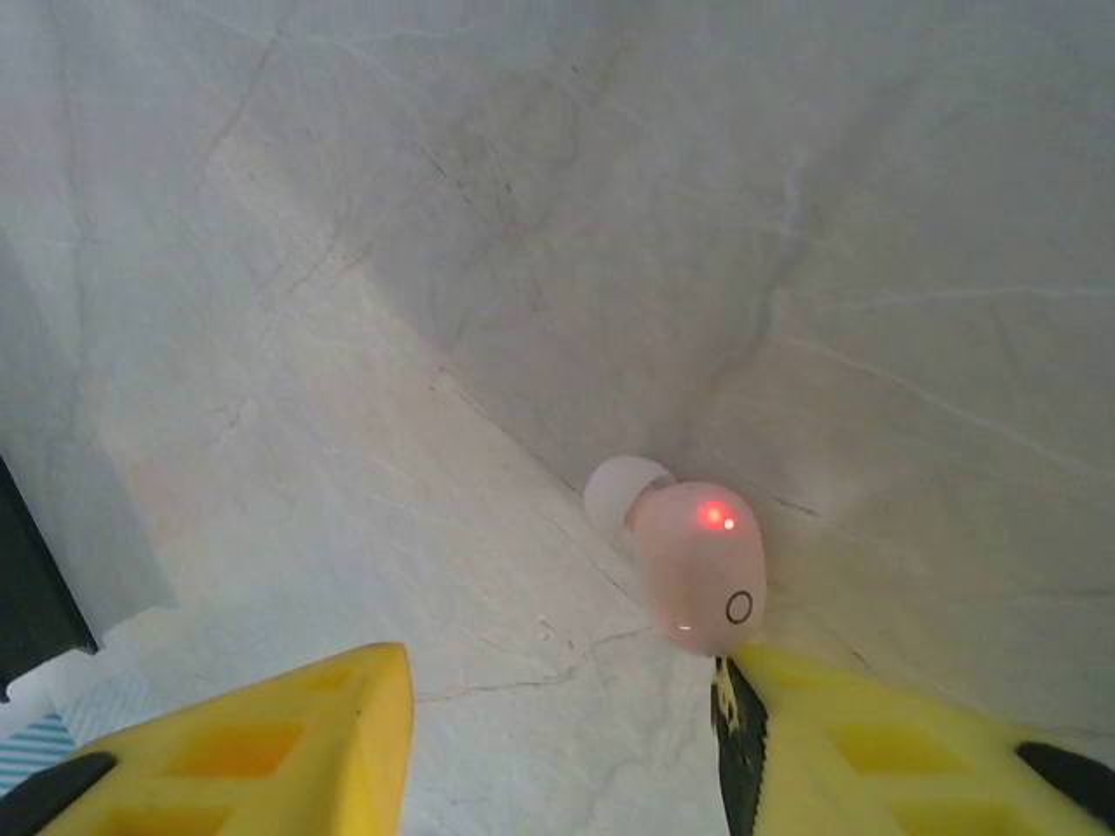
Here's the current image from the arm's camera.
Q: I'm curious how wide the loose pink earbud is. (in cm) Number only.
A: 1.8
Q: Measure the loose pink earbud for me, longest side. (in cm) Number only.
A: 2.8
